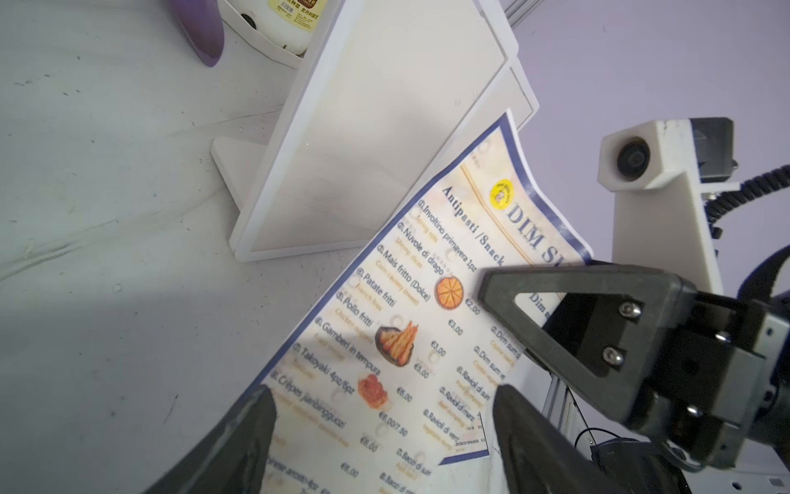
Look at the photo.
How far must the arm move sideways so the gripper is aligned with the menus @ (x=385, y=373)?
left by 0.2 cm
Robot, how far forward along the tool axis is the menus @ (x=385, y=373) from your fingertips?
2.6 cm
